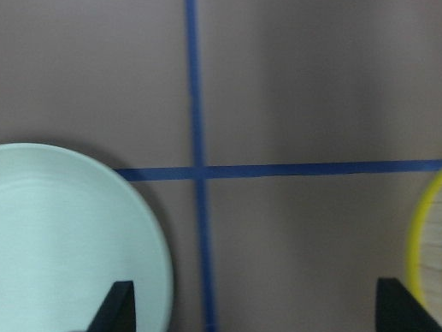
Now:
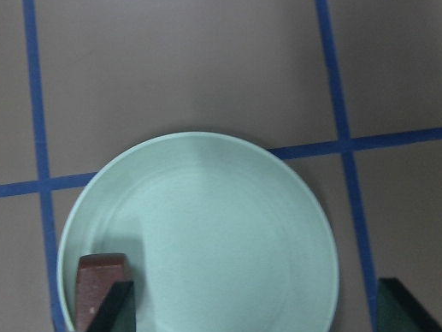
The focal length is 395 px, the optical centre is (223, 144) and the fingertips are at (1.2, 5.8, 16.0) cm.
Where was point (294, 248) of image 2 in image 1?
[133, 270]
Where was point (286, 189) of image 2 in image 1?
[129, 209]
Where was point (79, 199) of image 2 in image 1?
out of view
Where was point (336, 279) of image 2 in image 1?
[168, 305]
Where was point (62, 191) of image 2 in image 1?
out of view
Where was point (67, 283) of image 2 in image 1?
out of view
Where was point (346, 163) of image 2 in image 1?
[198, 190]
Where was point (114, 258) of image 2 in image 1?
out of view
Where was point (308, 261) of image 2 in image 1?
[144, 285]
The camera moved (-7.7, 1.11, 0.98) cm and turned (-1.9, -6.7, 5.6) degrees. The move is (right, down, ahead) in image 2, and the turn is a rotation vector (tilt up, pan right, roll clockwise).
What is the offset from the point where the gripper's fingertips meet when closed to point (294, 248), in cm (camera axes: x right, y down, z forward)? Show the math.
Match in image 1: (133, 270)
Lens distortion: small
Corrected for the turn = (133, 270) rotated by (1.9, 6.7, -5.6) degrees = (193, 259)
Shift in x = 193 - 294 = -101 px
Pixels from centre = 193 - 223 = -30 px
Depth = (focal length * move right - pixels from centre * move ahead) / shift = (395 * (-7.7) - (-30) * 0.98) / (-101) = (-3041.5 - (-29.4)) / (-101) = -3012.1 / (-101) = 29.8 cm
Right of the camera = (x - centre x) * depth / focal length = (294 - 223) * 29.8 / 395 = 5.4 cm
Down from the camera = (y - centre y) * depth / focal length = (248 - 144) * 29.8 / 395 = 7.8 cm
From the fingertips = (right, down, depth) - fingertips = (5.4, 7.8, 29.8) - (1.2, 5.8, 16.0) = (4.2, 2.0, 13.8) cm
If I closed now, would that point be between the fingertips? no
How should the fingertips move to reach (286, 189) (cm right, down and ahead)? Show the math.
Match in image 1: (129, 209)
Lens distortion: small
Corrected for the turn = (129, 209) rotated by (1.9, 6.7, -5.6) degrees = (183, 201)
Shift in x = 183 - 286 = -103 px
Pixels from centre = 183 - 223 = -40 px
Depth = (focal length * move right - pixels from centre * move ahead) / shift = (395 * (-7.7) - (-40) * 0.98) / (-103) = (-3041.5 - (-39.2)) / (-103) = -3002.3 / (-103) = 29.1 cm
Right of the camera = (x - centre x) * depth / focal length = (286 - 223) * 29.1 / 395 = 4.6 cm
Down from the camera = (y - centre y) * depth / focal length = (189 - 144) * 29.1 / 395 = 3.3 cm
From the fingertips = (right, down, depth) - fingertips = (4.6, 3.3, 29.1) - (1.2, 5.8, 16.0) = (3.4, -2.5, 13.1) cm
If I closed now, would that point be between the fingertips? no
